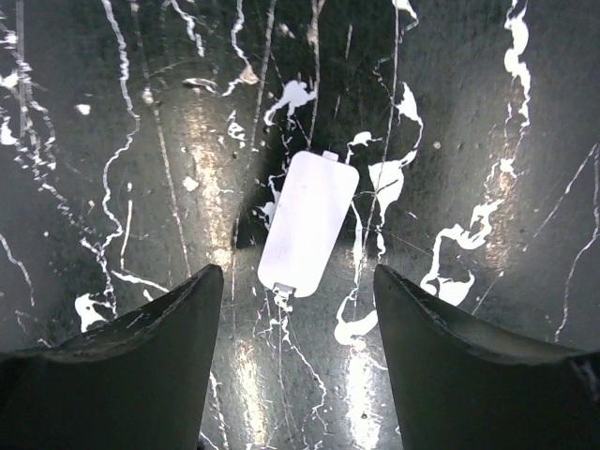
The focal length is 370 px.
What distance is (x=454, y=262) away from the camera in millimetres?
159

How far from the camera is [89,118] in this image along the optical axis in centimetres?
14.3

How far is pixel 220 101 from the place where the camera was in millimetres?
137

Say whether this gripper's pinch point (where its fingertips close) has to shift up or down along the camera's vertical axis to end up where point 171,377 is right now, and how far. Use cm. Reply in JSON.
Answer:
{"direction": "down", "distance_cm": 1.7}

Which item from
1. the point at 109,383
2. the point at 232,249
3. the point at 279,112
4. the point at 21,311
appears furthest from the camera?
the point at 21,311

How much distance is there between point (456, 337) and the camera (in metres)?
0.078

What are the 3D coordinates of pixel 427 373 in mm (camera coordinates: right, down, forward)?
(30, 35, 88)

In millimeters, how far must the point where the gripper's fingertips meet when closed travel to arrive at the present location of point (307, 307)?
31

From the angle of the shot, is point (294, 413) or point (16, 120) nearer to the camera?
point (16, 120)

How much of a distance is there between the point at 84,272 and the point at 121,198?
0.151 ft

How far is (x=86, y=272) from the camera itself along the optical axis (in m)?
0.174

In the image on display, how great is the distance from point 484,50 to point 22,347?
0.259m

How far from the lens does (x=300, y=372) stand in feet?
0.629

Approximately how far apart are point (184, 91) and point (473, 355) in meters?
0.128

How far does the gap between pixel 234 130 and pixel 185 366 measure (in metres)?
0.086

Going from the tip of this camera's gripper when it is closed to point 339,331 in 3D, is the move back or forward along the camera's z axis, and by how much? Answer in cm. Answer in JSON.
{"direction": "forward", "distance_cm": 3.0}

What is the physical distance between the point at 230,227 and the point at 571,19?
14.3cm

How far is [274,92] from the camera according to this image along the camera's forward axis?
0.135 meters

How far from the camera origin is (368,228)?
0.155 metres

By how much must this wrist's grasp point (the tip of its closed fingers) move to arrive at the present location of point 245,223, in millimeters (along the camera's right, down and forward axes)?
(-23, -22, 9)

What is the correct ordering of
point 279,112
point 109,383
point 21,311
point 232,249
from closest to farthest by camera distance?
1. point 109,383
2. point 279,112
3. point 232,249
4. point 21,311

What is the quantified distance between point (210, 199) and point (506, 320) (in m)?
0.146

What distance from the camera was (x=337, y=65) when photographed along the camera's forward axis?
0.130m

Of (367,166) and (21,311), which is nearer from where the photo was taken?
(367,166)

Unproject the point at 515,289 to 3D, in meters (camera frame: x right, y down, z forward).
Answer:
(0.095, 0.027, 0.163)

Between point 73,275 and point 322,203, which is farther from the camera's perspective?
point 73,275

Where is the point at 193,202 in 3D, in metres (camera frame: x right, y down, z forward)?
(-0.047, -0.011, 0.155)
